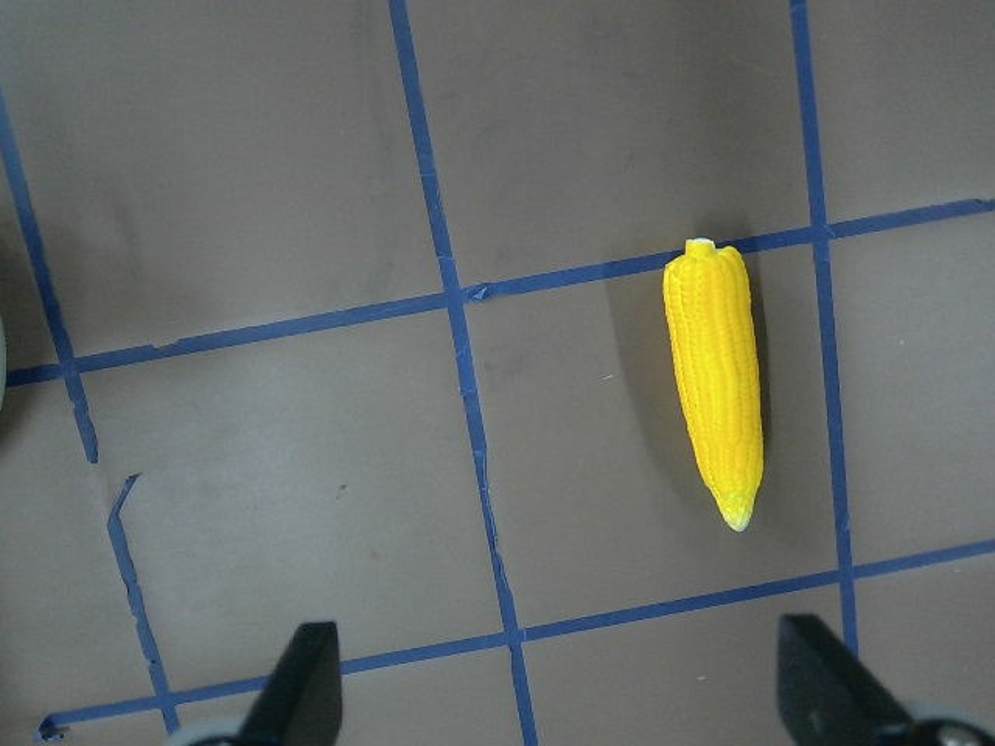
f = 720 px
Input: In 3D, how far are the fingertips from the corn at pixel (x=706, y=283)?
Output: approx. 304 mm
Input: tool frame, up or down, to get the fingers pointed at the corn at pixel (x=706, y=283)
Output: up
